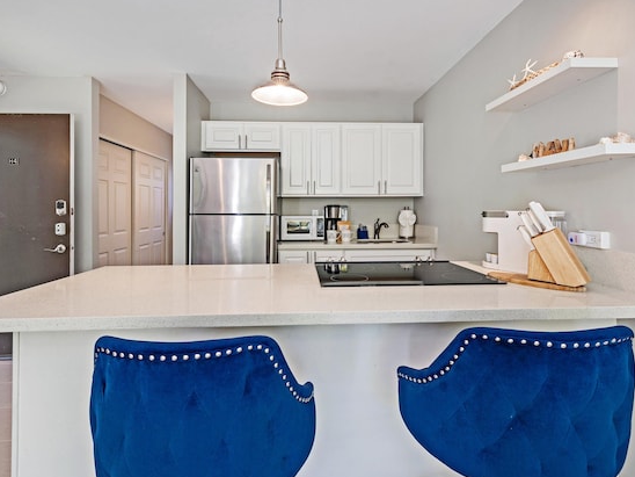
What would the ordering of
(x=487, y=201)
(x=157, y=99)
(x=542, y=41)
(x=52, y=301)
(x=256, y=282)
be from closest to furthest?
(x=52, y=301)
(x=256, y=282)
(x=542, y=41)
(x=487, y=201)
(x=157, y=99)

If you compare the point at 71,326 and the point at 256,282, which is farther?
the point at 256,282

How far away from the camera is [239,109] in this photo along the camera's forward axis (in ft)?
14.2

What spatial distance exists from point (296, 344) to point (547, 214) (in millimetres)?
1249

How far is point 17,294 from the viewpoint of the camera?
141cm

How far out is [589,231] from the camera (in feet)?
5.57

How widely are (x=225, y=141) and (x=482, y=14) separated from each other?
2.46 meters

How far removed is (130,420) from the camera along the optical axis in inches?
33.2

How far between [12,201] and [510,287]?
3.73 meters

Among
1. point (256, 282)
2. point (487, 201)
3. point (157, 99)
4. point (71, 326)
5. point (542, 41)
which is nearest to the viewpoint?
point (71, 326)

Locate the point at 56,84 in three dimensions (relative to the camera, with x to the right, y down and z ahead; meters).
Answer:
(-2.24, -1.32, 3.62)

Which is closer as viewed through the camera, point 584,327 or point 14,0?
point 584,327

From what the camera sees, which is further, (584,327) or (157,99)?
(157,99)

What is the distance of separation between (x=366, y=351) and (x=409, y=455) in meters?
0.39

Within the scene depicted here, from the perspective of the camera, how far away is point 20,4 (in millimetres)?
2420

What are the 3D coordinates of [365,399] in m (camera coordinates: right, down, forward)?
(0.16, 0.55, 1.40)

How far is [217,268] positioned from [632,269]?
1.72 meters

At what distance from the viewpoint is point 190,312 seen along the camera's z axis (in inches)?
45.2

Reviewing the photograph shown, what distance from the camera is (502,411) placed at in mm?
886

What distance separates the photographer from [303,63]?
324 centimetres

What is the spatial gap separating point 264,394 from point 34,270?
3375 millimetres

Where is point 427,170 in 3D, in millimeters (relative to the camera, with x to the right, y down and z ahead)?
(1046, -652, 3940)

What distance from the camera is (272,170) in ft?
11.7
